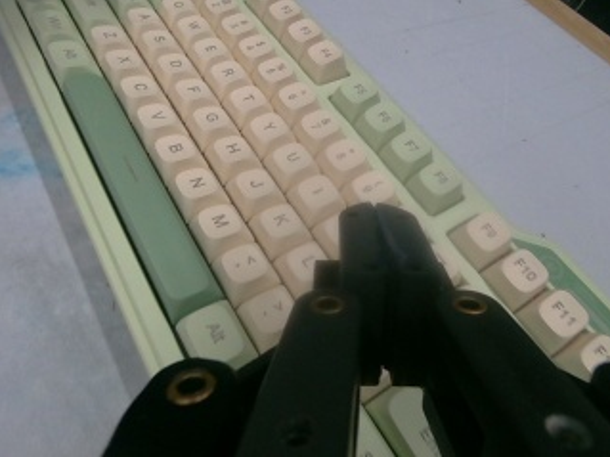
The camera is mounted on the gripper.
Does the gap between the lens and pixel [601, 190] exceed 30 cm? no
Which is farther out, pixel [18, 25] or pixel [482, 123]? pixel [482, 123]
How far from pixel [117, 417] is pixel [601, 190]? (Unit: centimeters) 26.7 cm
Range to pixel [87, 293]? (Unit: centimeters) 15.8 cm
